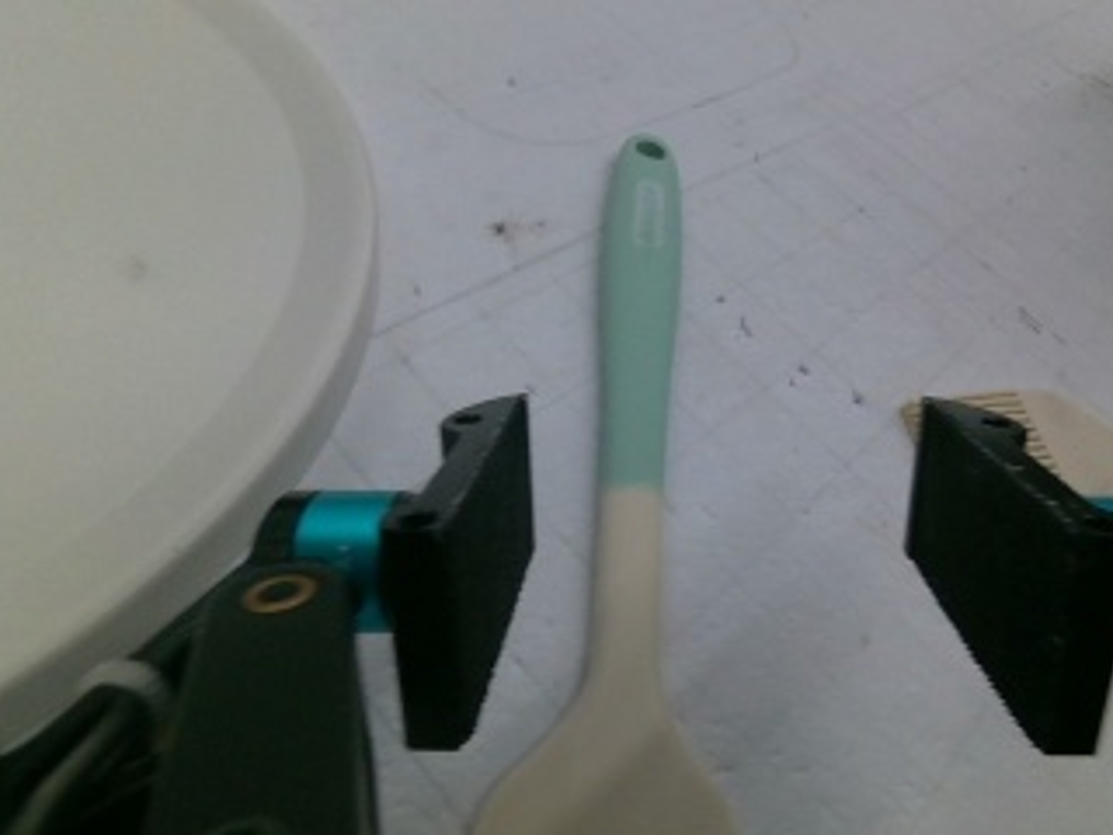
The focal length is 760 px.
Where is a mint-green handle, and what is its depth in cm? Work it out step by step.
Position in the image: (638, 248)
Edge pixels: (603, 313), (676, 313)
Size in the image = 676 − 603 = 73 px
Actual size ≈ 1.6 cm
Depth = focal length × actual size ÷ size in the image = 760 × 1.6 ÷ 73 = 16.7 cm
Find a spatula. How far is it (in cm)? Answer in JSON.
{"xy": [610, 777], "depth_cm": 11.1}
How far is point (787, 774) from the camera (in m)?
0.119
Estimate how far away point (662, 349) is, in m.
0.159
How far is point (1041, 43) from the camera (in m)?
0.344
